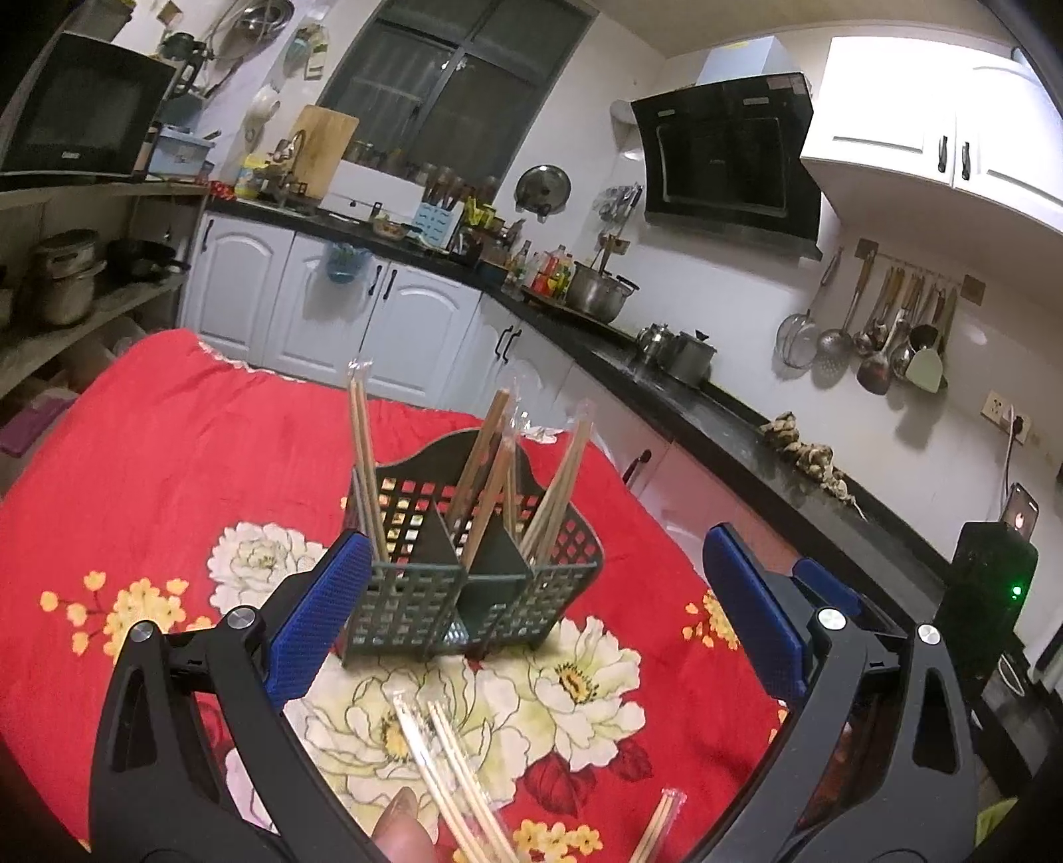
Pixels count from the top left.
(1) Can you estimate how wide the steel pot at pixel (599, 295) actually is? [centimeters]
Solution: 20.8 cm
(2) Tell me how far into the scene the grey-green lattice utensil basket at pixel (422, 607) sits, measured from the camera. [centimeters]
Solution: 23.3 cm
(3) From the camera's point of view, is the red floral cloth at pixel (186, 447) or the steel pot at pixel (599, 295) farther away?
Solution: the steel pot
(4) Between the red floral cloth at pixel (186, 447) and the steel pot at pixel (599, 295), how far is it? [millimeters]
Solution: 1358 mm
